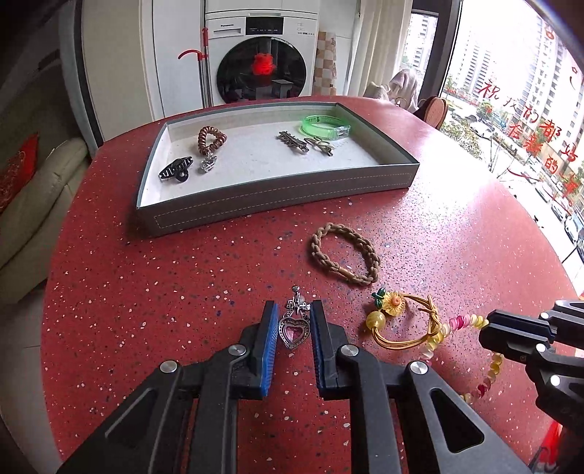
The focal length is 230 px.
Is the separation between the silver heart pendant @ [294, 330] and the camera under 60 mm? (yes/no) no
From the camera's point of view, which is nearer: the spot at [305, 174] or the spot at [407, 302]? Going with the spot at [407, 302].
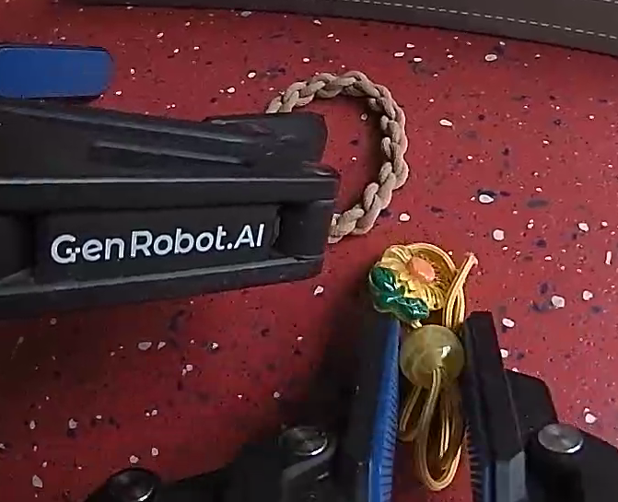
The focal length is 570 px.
Is the separation between the spot at [320, 198] and the camera under 80 mm? (yes/no) no
From the camera's point of view, which is nearer: the spot at [320, 432] or the spot at [570, 204]? Going with the spot at [320, 432].
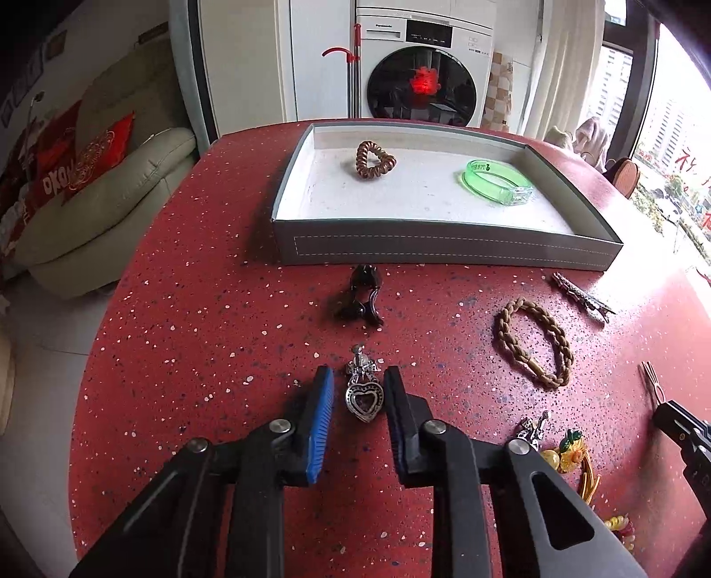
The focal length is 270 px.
Is the separation between the grey tray @ [445, 249] and the camera under 70 mm? (yes/no) no
From the camera's point of view, which is nearer: the silver heart pendant @ [365, 391] or the spot at [280, 115]? Going with the silver heart pendant @ [365, 391].
